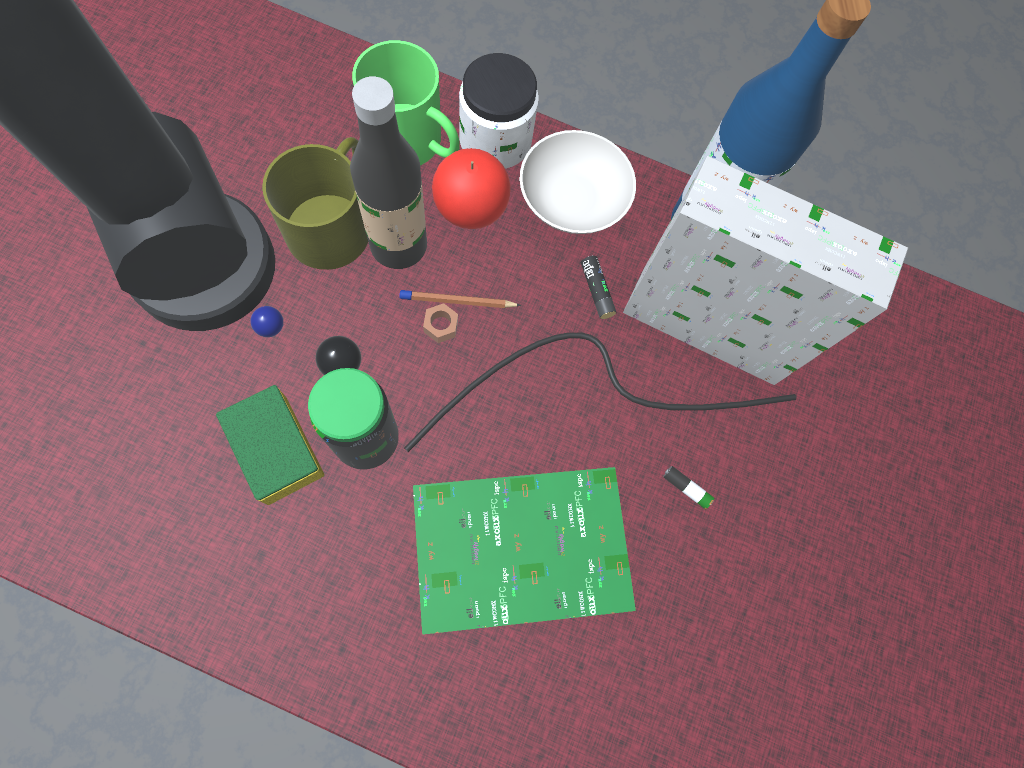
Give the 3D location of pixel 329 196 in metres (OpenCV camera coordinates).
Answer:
(-0.193, -0.198, 0.748)

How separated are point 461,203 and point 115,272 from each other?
309 mm

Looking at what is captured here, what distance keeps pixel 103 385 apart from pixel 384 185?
34.1 centimetres

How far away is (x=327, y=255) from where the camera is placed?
0.699 metres

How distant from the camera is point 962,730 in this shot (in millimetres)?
642

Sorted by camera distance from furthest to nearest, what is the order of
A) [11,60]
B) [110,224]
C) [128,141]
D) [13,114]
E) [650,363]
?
[650,363] > [110,224] > [128,141] > [13,114] > [11,60]

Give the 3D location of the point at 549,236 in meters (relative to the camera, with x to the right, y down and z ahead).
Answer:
(0.040, -0.158, 0.757)

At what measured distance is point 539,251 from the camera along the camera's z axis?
0.751 meters

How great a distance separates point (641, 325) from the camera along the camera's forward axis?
73.5 centimetres

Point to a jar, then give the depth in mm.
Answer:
(353, 418), 553 mm

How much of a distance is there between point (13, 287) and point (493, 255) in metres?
0.477

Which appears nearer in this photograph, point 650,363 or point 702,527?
point 702,527

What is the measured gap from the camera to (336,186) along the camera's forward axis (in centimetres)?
73.0

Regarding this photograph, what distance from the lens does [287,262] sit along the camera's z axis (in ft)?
2.385

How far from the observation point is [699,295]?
638mm

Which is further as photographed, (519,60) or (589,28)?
(589,28)

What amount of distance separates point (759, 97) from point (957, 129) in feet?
5.616

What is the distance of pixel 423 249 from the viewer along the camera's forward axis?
0.729m
